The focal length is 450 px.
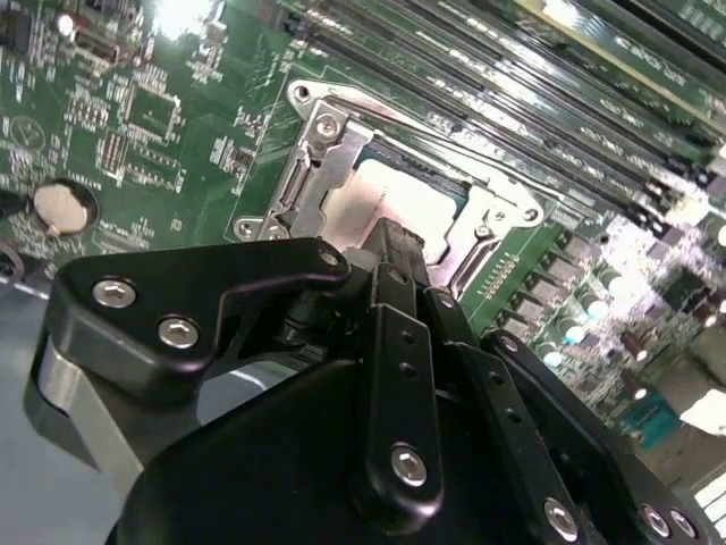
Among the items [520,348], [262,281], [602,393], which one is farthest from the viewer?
[602,393]

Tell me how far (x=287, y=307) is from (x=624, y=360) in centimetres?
17.1

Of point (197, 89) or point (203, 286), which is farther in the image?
point (197, 89)

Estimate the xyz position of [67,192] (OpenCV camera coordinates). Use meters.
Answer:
(-0.111, -0.029, 0.168)

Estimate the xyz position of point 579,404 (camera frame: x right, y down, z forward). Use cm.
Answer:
(5.3, 3.3, 10.9)

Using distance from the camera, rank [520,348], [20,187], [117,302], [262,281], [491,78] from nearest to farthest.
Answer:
[117,302]
[262,281]
[520,348]
[491,78]
[20,187]

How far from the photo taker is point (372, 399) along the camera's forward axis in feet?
0.244

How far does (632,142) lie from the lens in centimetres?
15.4

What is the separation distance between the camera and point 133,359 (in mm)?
67

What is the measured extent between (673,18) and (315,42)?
4.25 inches

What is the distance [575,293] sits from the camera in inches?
7.40

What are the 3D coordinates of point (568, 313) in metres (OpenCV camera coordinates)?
(0.089, 0.019, 0.192)

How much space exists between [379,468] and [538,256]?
5.52 inches

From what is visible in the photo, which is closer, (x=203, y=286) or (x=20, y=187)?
(x=203, y=286)

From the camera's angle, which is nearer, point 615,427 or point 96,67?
point 96,67

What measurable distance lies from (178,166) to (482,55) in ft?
0.377

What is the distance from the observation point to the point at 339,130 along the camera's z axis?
154mm

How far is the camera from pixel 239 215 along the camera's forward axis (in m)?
0.177

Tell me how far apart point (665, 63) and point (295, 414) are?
16.0 centimetres

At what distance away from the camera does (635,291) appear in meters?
0.186

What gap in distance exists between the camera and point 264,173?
6.63 inches

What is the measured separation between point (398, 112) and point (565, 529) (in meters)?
0.129

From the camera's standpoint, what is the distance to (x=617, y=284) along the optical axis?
176 mm
